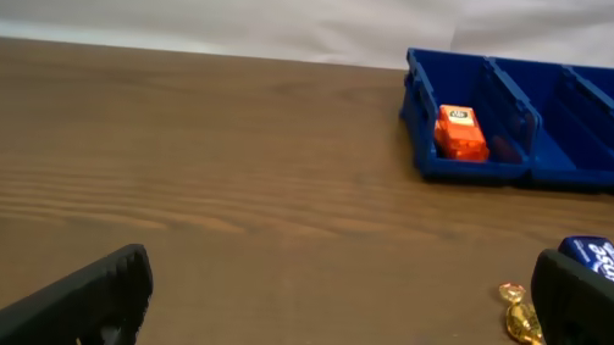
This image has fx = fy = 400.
Q: The blue tray seen at (587, 127) sits toward which compass direction, east or west, if this photo was taken with the camera level and looking north?
A: East.
Q: Which way should a virtual pan shift the view, right or left, so that the blue tray seen at (587, 127) drifts toward the edge?
A: Left.
